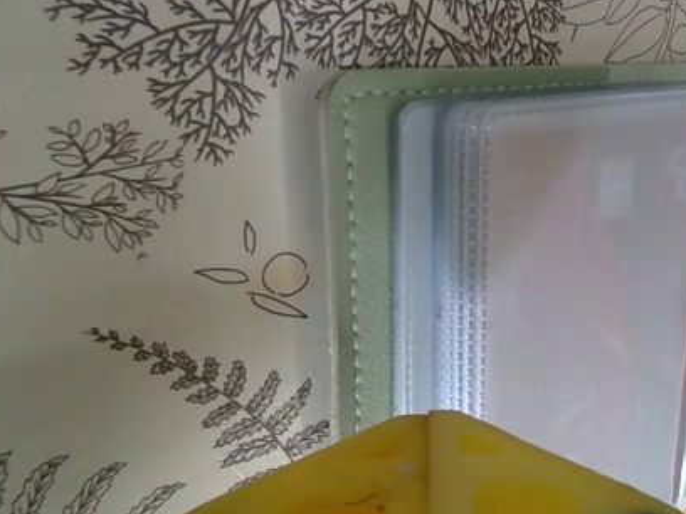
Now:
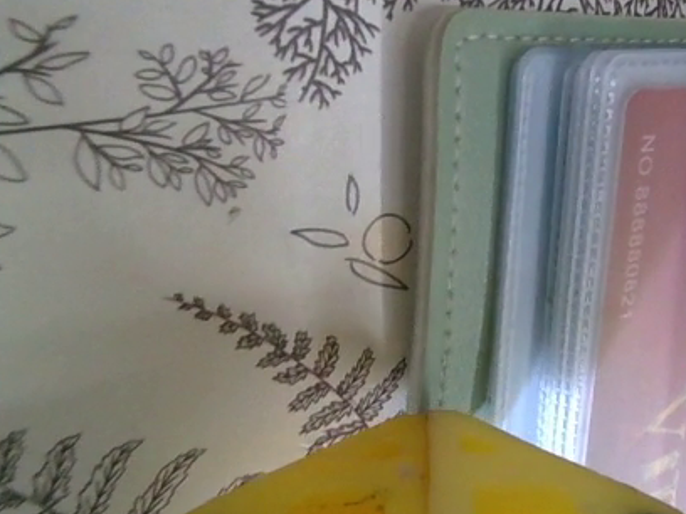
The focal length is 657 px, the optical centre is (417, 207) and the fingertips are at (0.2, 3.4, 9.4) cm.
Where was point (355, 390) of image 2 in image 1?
[264, 408]
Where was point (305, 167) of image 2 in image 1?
[203, 216]
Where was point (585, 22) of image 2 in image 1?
[464, 75]
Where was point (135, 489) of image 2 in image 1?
[63, 499]
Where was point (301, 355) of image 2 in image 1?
[211, 378]
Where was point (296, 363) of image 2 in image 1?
[207, 385]
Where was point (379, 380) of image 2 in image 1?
[286, 399]
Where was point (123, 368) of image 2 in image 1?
[47, 394]
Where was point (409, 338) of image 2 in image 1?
[312, 360]
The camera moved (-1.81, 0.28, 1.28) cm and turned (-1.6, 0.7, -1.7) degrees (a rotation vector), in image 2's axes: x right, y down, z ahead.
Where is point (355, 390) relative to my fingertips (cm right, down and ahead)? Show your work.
In image 1: (264, 408)
Lens distortion: small
Without the rotation = (264, 408) rotated by (1.6, -0.7, 1.7) degrees = (251, 384)
Parallax in x = 251 - 355 = -104 px
Pixels from centre = 251 - 417 = -166 px
Depth = (focal length * move right - pixels from centre * move ahead) / parallax = (657 * (-1.81) - (-166) * 1.28) / (-104) = (-1189.17 - (-212.48)) / (-104) = -976.69 / (-104) = 9.4 cm
Right of the camera = (x - centre x) * depth / focal length = (355 - 417) * 9.4 / 657 = -0.9 cm
Down from the camera = (y - centre y) * depth / focal length = (390 - 207) * 9.4 / 657 = 2.6 cm
Offset = (right, down, depth) - fingertips = (-0.9, 2.6, 9.4) - (0.2, 3.4, 9.4) = (-1.1, -0.8, 0.0) cm
Between the fingers? yes
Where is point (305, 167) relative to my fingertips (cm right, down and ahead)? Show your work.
In image 1: (203, 216)
Lens distortion: small
Without the rotation = (203, 216) rotated by (1.6, -0.7, 1.7) degrees = (194, 191)
Parallax in x = 194 - 305 = -111 px
Pixels from centre = 194 - 417 = -223 px
Depth = (focal length * move right - pixels from centre * move ahead) / parallax = (657 * (-1.81) - (-223) * 1.28) / (-111) = (-1189.17 - (-285.44)) / (-111) = -903.73 / (-111) = 8.1 cm
Right of the camera = (x - centre x) * depth / focal length = (305 - 417) * 8.1 / 657 = -1.4 cm
Down from the camera = (y - centre y) * depth / focal length = (167 - 207) * 8.1 / 657 = -0.5 cm
Offset = (right, down, depth) - fingertips = (-1.4, -0.5, 8.1) - (0.2, 3.4, 9.4) = (-1.6, -3.9, -1.3) cm
Between the fingers? no
